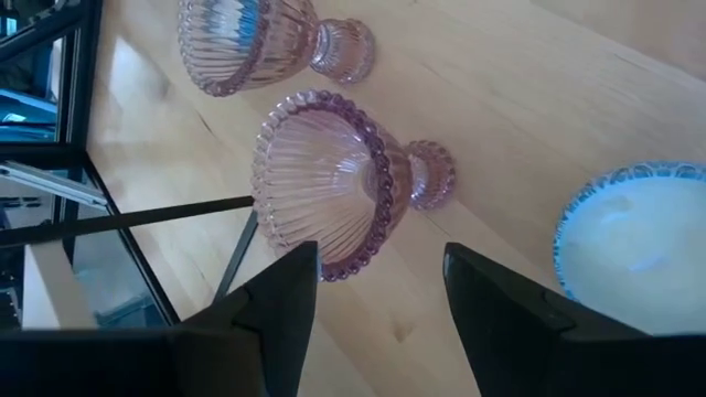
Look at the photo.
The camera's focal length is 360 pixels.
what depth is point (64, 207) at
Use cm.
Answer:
~60.3 cm
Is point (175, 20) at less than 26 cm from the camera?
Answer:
No
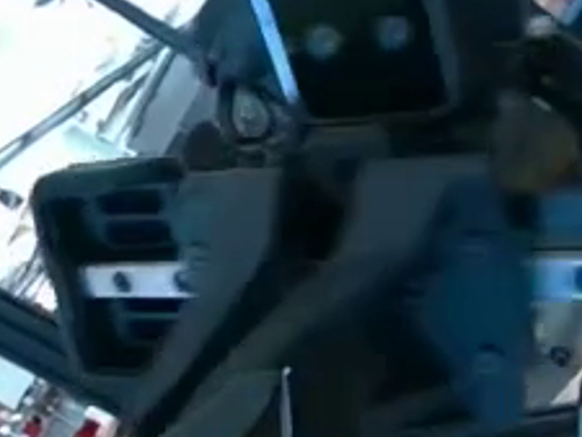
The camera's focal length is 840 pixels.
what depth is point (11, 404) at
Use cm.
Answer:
~447.3 cm
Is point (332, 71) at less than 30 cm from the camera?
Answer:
Yes
